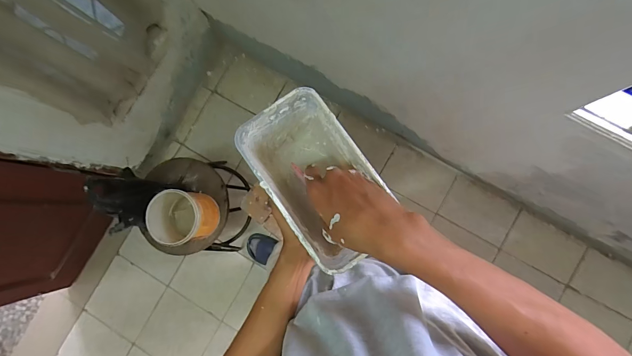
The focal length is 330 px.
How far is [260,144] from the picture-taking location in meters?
0.44

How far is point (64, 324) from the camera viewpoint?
5.217 feet

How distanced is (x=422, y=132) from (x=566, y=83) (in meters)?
0.67

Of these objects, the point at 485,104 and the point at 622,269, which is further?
the point at 622,269

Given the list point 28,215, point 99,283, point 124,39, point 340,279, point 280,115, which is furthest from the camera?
point 99,283

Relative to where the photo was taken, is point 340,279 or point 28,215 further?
point 28,215

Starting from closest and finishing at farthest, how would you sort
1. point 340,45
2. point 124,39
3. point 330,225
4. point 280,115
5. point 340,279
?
point 330,225 < point 280,115 < point 340,279 < point 340,45 < point 124,39

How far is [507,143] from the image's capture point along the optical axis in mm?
1003

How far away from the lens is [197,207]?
0.95 m

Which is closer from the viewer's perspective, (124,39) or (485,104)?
(485,104)

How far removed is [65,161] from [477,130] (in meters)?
1.43

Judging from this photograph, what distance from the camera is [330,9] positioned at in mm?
883

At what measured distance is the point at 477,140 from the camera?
1.10 metres

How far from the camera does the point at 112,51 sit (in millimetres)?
1128

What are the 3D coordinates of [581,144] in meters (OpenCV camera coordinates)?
(0.646, -0.081, 0.797)

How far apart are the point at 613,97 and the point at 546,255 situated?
36.14 inches

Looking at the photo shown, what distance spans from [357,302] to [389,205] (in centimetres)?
14.1

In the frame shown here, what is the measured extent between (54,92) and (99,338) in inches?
44.85

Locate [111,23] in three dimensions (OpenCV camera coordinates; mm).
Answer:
(-680, -514, 1089)

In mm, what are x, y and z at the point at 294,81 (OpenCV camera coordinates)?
(-106, -476, 1609)

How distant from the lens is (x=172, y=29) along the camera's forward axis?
4.377 feet

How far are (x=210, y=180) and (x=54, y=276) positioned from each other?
3.129 feet

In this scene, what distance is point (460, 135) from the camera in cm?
114.2
